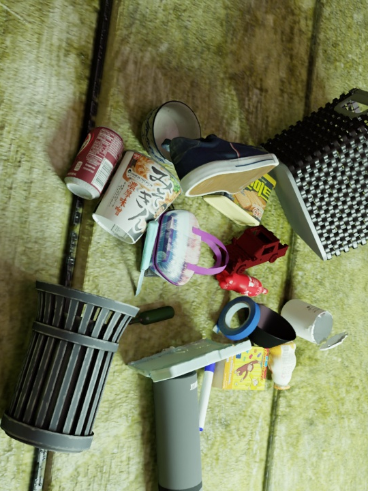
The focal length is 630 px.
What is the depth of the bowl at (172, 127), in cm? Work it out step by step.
Edges: (147, 152), (192, 110)
Actual span ≈ 11.2 cm
Span in the image = √((192 − 147)² + (152 − 110)²) = 62 px
Distance = focal length × actual span / span in the image = 630 × 11.2 / 62 = 113.8 cm
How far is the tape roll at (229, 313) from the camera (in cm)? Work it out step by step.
Edges: (250, 297), (228, 338)
Actual span ≈ 9.3 cm
Span in the image = √((250 − 228)² + (338 − 297)²) = 47 px
Distance = focal length × actual span / span in the image = 630 × 9.3 / 47 = 124.7 cm
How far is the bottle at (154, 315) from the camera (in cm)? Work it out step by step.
Edges: (129, 322), (175, 311)
Actual span ≈ 8.6 cm
Span in the image = √((175 − 129)² + (322 − 311)²) = 47 px
Distance = focal length × actual span / span in the image = 630 × 8.6 / 47 = 115.3 cm
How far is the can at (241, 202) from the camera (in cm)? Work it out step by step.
Edges: (208, 204), (275, 180)
Actual span ≈ 14.3 cm
Span in the image = √((275 − 208)² + (204 − 180)²) = 71 px
Distance = focal length × actual span / span in the image = 630 × 14.3 / 71 = 126.9 cm
